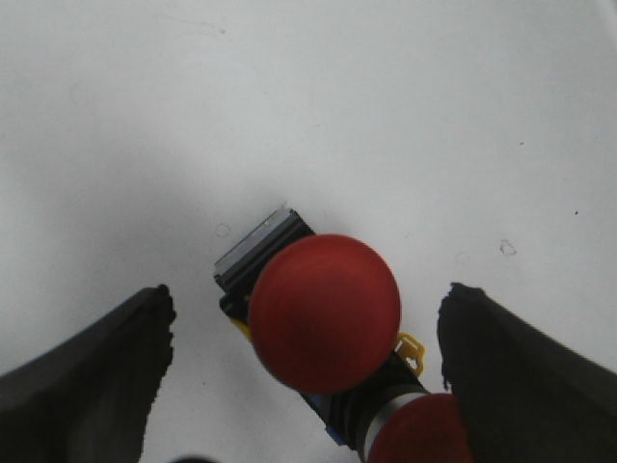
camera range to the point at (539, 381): 78 mm
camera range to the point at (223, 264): 168 mm
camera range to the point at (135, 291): 172 mm
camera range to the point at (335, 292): 114 mm
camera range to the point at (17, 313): 162 mm
